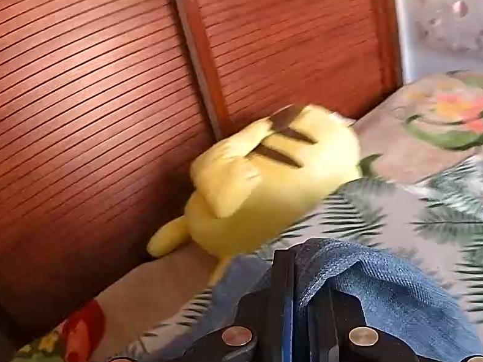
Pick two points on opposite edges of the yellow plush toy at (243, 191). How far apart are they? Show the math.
Real size: about 50.4 cm
Edge pixels: (154, 256), (343, 120)
Apparent size = sqrt((343 - 154)^2 + (256 - 120)^2) = 233 px
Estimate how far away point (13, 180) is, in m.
0.557
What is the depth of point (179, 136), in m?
0.797
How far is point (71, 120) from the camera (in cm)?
61.5
